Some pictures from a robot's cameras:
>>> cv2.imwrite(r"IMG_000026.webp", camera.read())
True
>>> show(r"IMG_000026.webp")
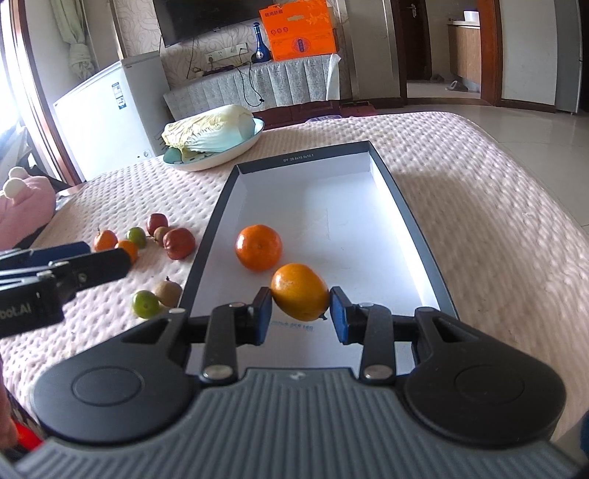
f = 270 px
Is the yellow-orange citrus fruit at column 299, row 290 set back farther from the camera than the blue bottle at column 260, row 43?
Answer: No.
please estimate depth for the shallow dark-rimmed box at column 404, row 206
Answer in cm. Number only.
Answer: 21.1
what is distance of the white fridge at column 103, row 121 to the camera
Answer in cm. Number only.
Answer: 147.6
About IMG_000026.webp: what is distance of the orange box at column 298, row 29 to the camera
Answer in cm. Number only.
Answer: 132.3
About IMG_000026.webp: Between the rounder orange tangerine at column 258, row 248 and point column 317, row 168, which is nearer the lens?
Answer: rounder orange tangerine at column 258, row 248
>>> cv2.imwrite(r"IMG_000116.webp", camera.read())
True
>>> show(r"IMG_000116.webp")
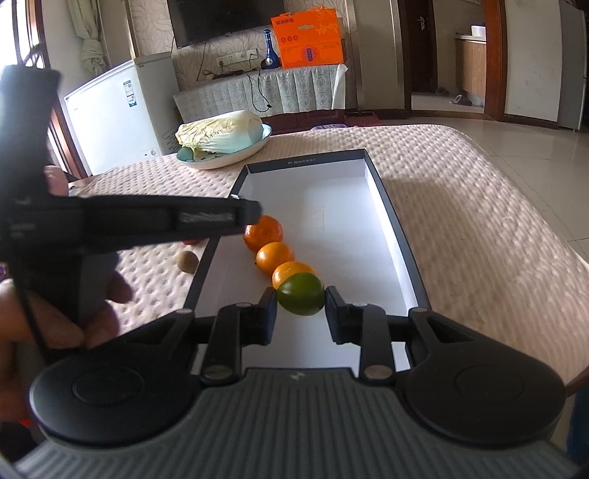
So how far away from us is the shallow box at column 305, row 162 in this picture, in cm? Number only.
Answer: 37.3
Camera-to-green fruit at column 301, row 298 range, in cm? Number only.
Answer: 13.0
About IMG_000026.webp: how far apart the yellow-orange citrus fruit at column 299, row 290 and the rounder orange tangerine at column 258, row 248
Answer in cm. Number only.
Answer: 9.4
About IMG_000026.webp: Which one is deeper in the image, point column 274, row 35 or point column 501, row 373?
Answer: point column 274, row 35
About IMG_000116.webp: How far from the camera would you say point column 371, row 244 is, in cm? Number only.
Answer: 26.7
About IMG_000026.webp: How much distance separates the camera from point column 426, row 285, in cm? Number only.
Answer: 17.0
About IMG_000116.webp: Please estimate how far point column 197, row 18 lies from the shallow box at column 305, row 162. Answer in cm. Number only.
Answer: 209.3
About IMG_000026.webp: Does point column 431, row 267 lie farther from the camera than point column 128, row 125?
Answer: No.
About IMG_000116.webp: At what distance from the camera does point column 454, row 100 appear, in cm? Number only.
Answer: 243.0
